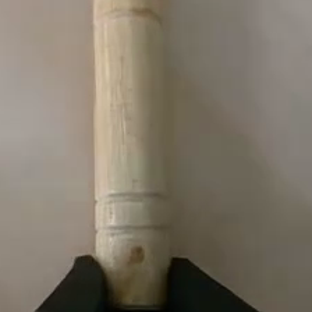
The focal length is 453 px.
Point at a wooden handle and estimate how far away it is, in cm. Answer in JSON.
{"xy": [130, 110], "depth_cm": 9.9}
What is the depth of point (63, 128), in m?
0.13
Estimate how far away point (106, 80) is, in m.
0.10
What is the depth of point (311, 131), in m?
0.12
